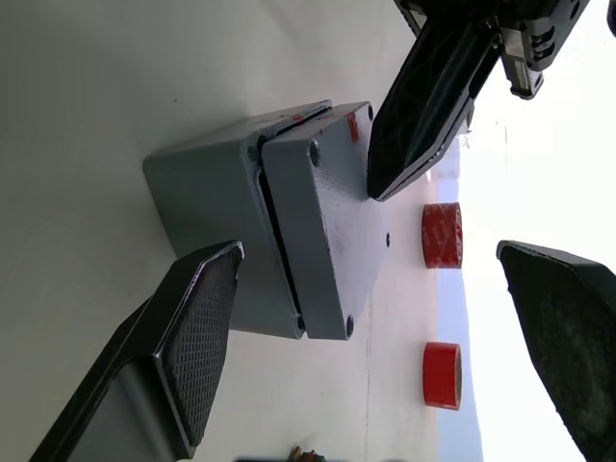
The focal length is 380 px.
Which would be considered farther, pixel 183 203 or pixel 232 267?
pixel 183 203

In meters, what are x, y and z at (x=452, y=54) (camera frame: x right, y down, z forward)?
(0.049, -0.060, 0.128)

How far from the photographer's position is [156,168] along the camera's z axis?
121 mm

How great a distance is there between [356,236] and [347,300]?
26 mm

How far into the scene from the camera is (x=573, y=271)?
7.0cm

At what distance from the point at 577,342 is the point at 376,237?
0.101 meters

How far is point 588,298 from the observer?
0.216 ft

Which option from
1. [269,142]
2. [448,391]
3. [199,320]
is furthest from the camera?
[448,391]

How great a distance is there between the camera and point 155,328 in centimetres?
6.1

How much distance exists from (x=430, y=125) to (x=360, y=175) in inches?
1.24

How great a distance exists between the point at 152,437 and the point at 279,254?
0.065 meters

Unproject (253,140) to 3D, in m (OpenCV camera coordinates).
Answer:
(-0.016, -0.025, 0.108)

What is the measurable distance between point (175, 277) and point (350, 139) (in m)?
0.091

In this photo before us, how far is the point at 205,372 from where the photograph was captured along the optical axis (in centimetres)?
7.3

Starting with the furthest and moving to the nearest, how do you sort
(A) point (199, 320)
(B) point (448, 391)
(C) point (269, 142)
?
(B) point (448, 391) > (C) point (269, 142) > (A) point (199, 320)

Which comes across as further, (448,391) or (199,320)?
(448,391)

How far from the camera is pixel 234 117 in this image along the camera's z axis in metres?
0.174

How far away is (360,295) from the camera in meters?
0.138

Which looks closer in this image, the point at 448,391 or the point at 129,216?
the point at 129,216

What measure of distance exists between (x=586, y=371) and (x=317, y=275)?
70 millimetres

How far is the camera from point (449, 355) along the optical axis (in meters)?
0.523

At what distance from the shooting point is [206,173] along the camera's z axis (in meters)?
0.112

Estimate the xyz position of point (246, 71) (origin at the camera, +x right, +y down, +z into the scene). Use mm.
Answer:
(-32, -77, 185)
